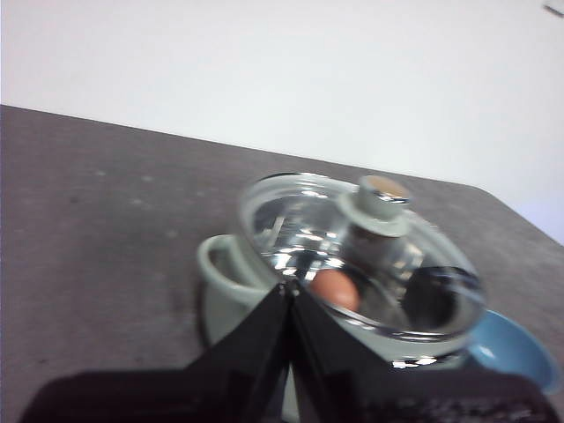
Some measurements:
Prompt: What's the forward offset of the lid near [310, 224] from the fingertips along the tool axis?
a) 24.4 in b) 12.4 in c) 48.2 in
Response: b

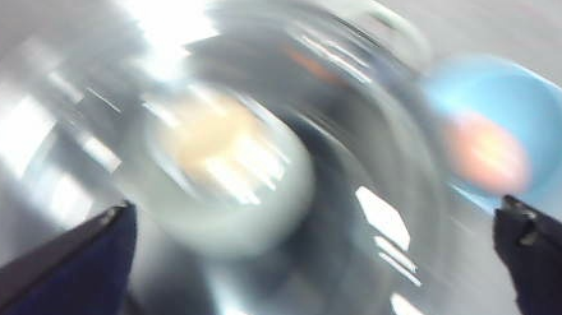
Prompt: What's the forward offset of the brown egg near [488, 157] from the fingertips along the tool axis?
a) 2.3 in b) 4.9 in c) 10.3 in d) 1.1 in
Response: c

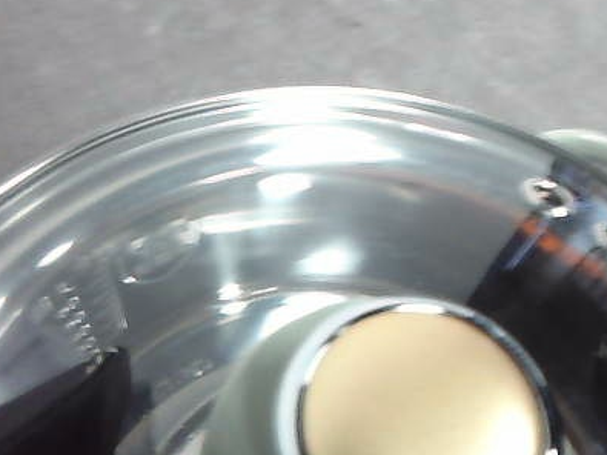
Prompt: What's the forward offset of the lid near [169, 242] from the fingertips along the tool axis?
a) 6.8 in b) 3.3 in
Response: b

